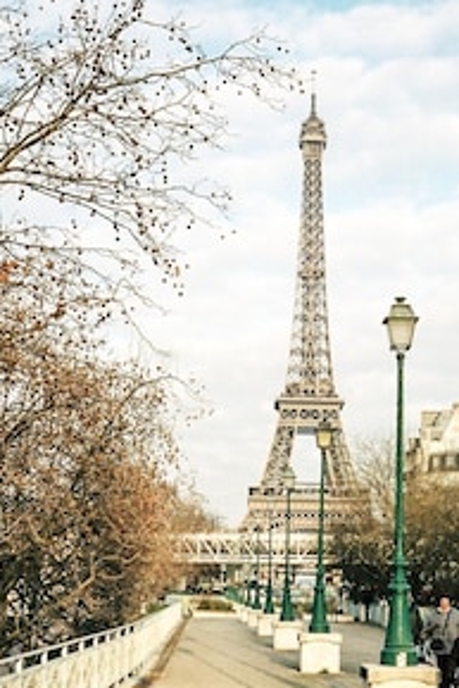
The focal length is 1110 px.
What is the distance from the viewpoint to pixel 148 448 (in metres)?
18.3

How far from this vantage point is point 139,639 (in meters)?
22.4

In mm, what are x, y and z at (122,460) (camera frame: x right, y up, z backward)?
(-1622, -1772, -16834)

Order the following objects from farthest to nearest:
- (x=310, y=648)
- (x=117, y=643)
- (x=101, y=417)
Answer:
(x=310, y=648) > (x=117, y=643) > (x=101, y=417)

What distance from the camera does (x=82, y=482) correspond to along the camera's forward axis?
15.6 metres

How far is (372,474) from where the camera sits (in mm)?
55267

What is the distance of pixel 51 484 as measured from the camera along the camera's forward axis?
10814mm

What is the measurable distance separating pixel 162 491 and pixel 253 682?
4039 millimetres

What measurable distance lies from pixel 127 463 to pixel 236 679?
656 cm

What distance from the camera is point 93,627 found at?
25.0m

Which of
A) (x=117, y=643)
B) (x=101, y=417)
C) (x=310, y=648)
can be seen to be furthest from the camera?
(x=310, y=648)

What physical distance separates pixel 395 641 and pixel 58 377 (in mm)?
7013

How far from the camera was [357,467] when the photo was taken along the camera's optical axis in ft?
185

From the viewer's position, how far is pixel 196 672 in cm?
2342

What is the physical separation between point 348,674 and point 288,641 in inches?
371

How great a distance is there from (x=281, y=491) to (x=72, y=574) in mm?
59218

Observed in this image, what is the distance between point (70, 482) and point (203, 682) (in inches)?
322

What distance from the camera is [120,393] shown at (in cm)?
1645

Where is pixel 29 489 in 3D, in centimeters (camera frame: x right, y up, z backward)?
(-173, -126, -962)

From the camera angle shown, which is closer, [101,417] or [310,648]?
[101,417]

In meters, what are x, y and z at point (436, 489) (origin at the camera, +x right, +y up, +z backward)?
(9.85, -6.88, -52.08)
